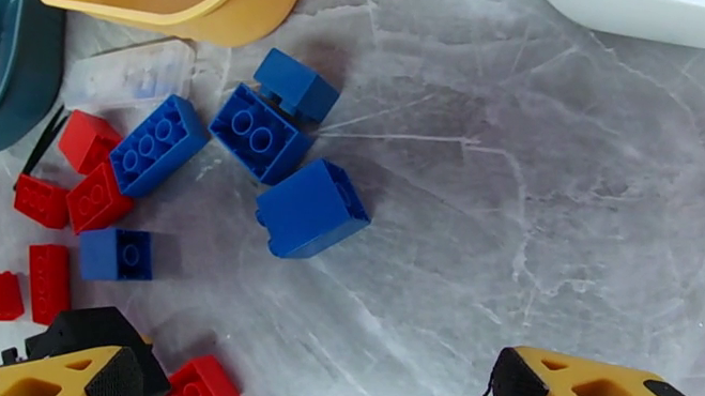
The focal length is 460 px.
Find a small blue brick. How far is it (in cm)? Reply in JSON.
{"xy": [290, 84], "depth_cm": 21.8}
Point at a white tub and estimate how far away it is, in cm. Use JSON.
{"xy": [628, 6], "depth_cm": 14.3}
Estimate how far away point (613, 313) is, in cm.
16.1
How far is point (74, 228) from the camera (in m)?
0.278
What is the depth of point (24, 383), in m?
0.065
